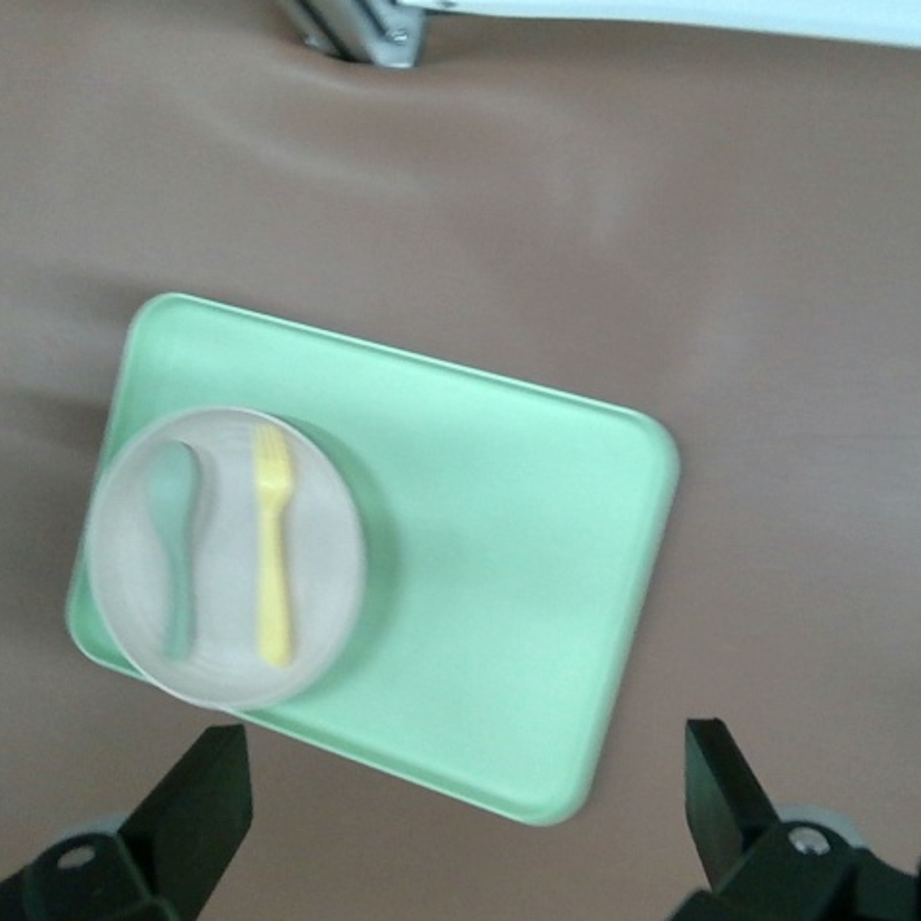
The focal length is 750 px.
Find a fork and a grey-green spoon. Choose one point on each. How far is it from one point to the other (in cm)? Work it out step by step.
Fork: at (271, 455), depth ≈ 47.9 cm
Grey-green spoon: at (173, 478), depth ≈ 47.8 cm
Offset in the image plane ≈ 6.5 cm
Depth offset = 47.9 − 47.8 = 0.1 cm
Straight-line distance = √(offset in the image plane² + depth offset²) = √(6.5² + 0.1²) = 6.5 cm
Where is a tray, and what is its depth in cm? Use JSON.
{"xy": [515, 499], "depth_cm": 47.2}
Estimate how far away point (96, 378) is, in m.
0.534
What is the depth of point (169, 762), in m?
0.527
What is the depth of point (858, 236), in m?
0.431
